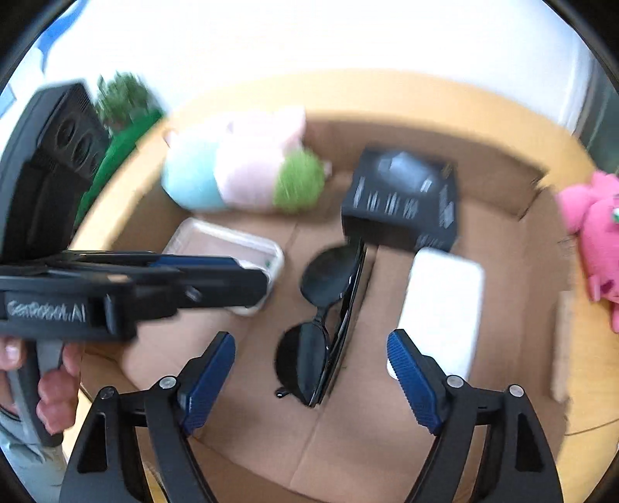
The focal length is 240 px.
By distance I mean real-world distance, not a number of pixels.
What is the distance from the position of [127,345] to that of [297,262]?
18.7 cm

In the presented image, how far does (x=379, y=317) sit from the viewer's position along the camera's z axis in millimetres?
146

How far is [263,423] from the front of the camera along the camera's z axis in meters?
0.13

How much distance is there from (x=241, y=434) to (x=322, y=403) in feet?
0.20

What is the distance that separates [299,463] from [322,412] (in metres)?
0.04

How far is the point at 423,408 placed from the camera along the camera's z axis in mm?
66

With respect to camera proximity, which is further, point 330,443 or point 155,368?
point 155,368

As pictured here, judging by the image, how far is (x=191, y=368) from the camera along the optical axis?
75mm

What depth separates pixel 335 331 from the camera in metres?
0.14

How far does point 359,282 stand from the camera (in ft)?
0.53

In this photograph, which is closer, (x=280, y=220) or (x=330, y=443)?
(x=330, y=443)

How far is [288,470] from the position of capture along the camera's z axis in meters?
0.11

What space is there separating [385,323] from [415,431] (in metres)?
0.07

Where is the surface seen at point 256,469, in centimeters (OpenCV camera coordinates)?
(-3.5, 13.4, 11.4)

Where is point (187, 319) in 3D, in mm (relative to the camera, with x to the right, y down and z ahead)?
(-99, 42, 174)

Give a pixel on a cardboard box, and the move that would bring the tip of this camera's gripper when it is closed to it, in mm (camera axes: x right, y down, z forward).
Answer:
(503,201), offset (168, -94, 22)

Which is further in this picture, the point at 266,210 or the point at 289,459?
the point at 266,210

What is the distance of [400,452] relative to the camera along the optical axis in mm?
105
